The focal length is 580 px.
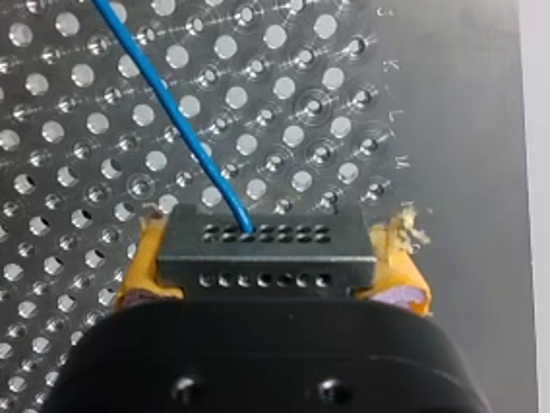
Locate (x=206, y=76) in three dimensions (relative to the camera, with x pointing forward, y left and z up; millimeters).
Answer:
(238, 28, 53)

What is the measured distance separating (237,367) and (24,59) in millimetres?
205

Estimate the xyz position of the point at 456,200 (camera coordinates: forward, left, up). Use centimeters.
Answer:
(25.0, -7.7, 0.2)

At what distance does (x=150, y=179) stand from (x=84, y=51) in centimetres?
5.9

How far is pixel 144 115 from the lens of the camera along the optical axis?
243 mm

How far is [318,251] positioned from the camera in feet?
0.389

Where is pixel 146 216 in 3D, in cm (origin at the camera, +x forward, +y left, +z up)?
(25.8, 5.8, -0.4)

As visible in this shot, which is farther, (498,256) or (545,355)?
(545,355)

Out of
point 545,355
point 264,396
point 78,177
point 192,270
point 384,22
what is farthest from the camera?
point 545,355

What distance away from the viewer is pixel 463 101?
0.774 feet

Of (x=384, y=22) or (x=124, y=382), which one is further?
(x=384, y=22)

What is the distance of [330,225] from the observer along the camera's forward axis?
127mm

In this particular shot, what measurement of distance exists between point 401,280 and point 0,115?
197 mm

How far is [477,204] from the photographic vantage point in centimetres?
25.0

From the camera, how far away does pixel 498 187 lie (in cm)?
24.7

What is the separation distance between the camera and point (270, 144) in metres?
0.245

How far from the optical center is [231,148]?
0.246 metres

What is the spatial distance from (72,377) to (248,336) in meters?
0.024

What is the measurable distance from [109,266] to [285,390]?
0.210 meters

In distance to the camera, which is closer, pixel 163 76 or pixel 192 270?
pixel 192 270

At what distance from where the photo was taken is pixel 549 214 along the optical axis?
0.854ft

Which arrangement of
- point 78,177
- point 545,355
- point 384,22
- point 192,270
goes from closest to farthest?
1. point 192,270
2. point 384,22
3. point 78,177
4. point 545,355

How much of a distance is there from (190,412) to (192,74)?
0.608 ft
